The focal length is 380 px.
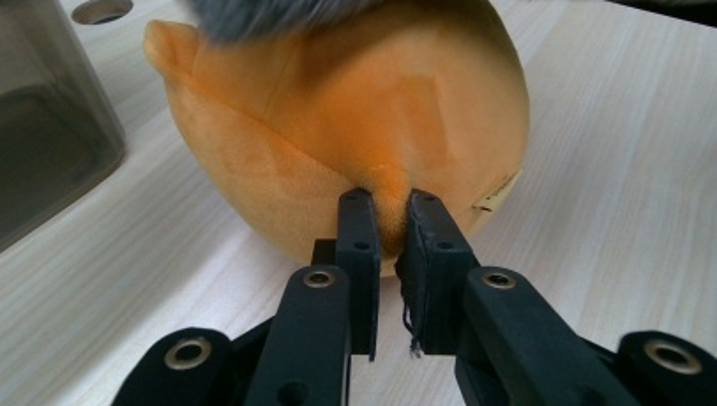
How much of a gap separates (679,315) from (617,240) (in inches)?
1.54

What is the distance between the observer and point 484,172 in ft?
0.342

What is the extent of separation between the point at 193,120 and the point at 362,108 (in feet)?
0.155

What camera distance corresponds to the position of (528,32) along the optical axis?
0.992 feet

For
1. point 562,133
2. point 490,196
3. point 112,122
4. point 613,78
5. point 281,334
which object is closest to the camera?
point 281,334

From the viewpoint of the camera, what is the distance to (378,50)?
0.287 feet

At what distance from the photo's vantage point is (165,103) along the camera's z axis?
0.248 metres

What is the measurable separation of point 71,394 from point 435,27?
7.20 inches

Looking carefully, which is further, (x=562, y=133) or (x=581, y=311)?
(x=562, y=133)

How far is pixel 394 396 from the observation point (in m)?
0.148

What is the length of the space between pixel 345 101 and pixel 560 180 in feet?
0.554

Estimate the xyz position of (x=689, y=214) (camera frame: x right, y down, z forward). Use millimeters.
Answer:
(172, 6, 200)

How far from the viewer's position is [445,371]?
0.154 metres

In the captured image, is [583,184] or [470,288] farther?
[583,184]

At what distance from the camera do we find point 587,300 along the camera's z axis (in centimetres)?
17.2

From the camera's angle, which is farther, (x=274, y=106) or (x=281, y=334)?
(x=274, y=106)

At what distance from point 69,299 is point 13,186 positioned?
8.3cm

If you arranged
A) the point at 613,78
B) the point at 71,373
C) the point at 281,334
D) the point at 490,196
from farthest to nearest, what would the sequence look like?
the point at 613,78 > the point at 71,373 > the point at 490,196 > the point at 281,334

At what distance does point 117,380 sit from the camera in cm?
15.0

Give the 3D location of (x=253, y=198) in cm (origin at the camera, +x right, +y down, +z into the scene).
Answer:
(-2.8, -0.1, 10.3)

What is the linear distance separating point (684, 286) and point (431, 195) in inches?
6.35

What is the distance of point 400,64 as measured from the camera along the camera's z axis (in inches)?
3.46

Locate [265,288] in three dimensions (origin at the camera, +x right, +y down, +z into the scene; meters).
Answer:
(-0.042, 0.039, 0.174)
